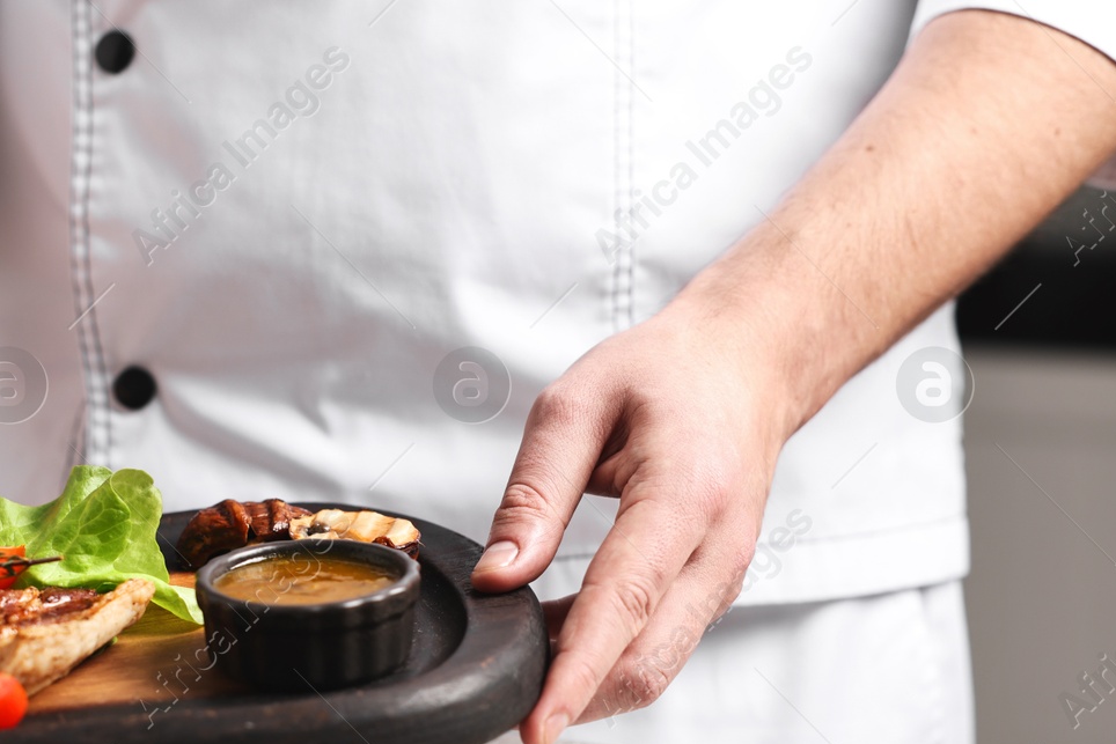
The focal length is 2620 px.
Prompt: Is the black sauce bowl nearer the camera than the surface at <123, 304>, or is it the reverse?
1) the black sauce bowl
2) the surface at <123, 304>
Response: 1)

Prompt: In this picture, how far from the camera is the surface at <395, 149>?
1) 46 inches
2) 20 inches
3) 30 inches
Response: 1)

Prompt: Estimate the distance between the camera and the dark oval wooden platter.
1) 152 inches
2) 34 inches
3) 72 inches
4) 16 inches
Response: 2)

Prompt: Find the real distance, not the image one, between the surface at <123, 304> and the black sauce bowl located at <311, 626>.
1) 2 inches
2) 8 inches
3) 4 inches
4) 15 inches
Response: 4)

Prompt: Distance of the surface at <327, 34> from the lens?
1) 86 inches
2) 46 inches
3) 24 inches
4) 13 inches
Response: 2)

Prompt: The surface at <395, 149> from the dark oval wooden platter located at <61, 739>, distance?
1) 4 inches
2) 2 inches
3) 16 inches
4) 8 inches
Response: 3)

Prompt: Is the separation between the surface at <1063, 96> and the camera under 55 inches?
1) Yes
2) No
Response: 1)

